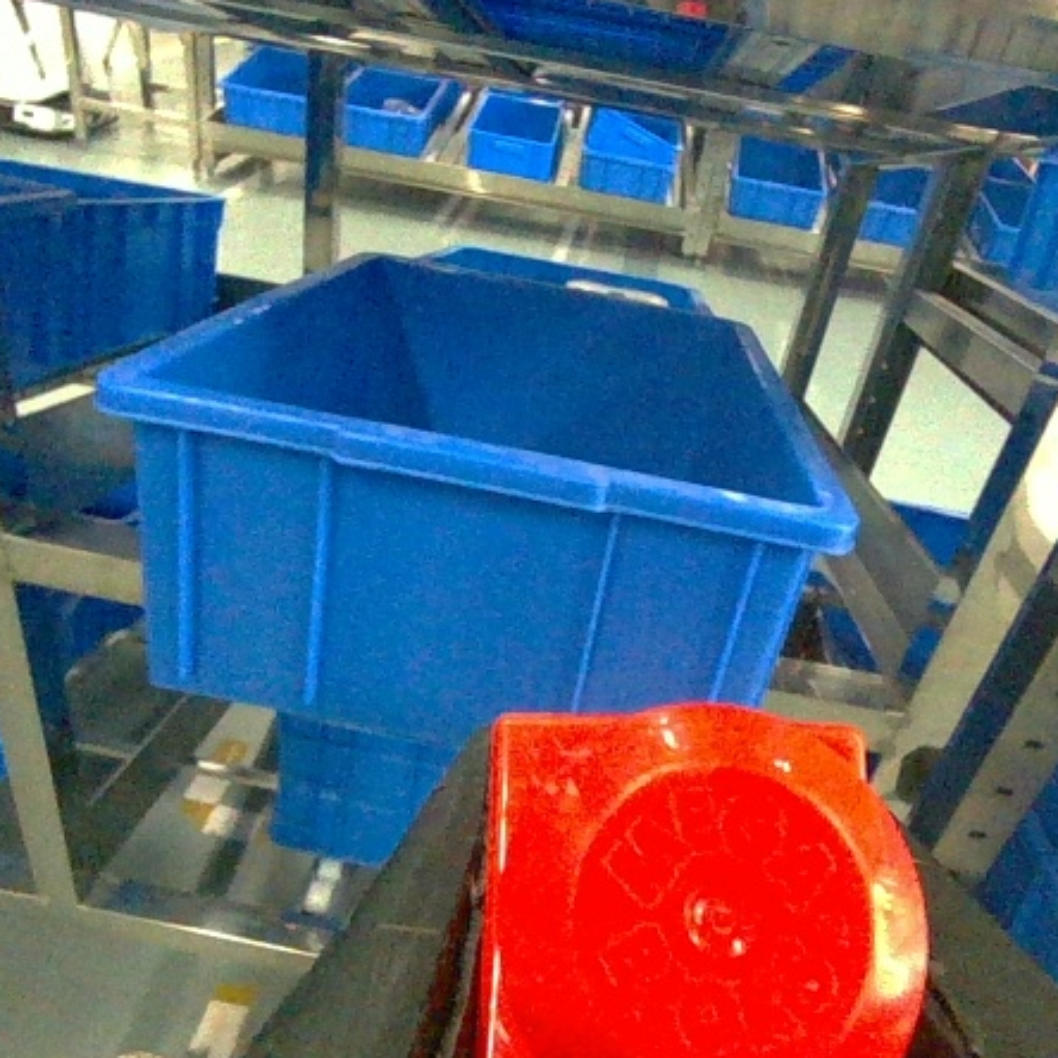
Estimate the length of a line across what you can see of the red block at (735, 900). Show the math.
Actual size: about 3.0 cm
Opposite edges: (487, 900), (920, 900)
Apparent size = 920 - 487 = 433 px
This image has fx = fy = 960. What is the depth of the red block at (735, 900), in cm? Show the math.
Depth = focal length * actual size / apparent size = 960 * 3.0 / 433 = 6.7 cm
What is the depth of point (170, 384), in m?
0.434
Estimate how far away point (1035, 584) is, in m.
0.595
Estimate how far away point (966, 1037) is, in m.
0.061
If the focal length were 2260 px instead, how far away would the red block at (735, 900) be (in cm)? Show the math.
Depth = focal length * actual size / apparent size = 2260 * 3.0 / 433 = 15.7 cm
